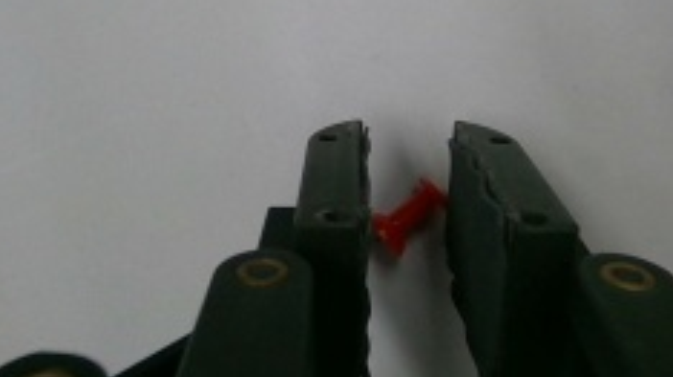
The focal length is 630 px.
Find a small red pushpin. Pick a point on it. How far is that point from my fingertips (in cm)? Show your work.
Where the fingertips would meet: pixel (394, 162), depth ≈ 11.2 cm
Small red pushpin: pixel (406, 214), depth ≈ 10.4 cm
Forward = object depth - fingertip depth = 10.4 - 11.2 = -0.8 cm
Right of the fingertips ≈ 0.1 cm
Down from the fingertips ≈ 0.8 cm
Total distance = sqrt(forward^2 + right^2 + down^2) = sqrt((-0.8)^2 + 0.1^2 + 0.8^2) = 1.1 cm
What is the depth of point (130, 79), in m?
0.13
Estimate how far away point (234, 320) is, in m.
0.06
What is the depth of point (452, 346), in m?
0.11
